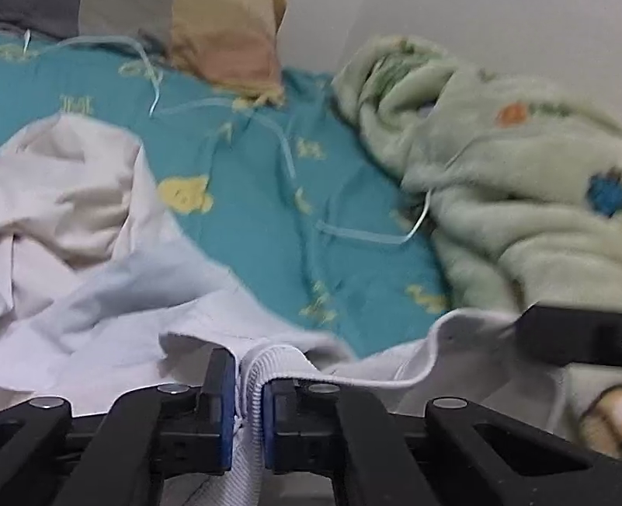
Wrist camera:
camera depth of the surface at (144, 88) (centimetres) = 78.6
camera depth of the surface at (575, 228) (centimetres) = 48.5
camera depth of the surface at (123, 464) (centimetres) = 7.4
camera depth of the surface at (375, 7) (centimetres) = 144.3
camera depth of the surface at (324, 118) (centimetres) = 98.0
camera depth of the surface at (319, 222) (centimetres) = 66.1
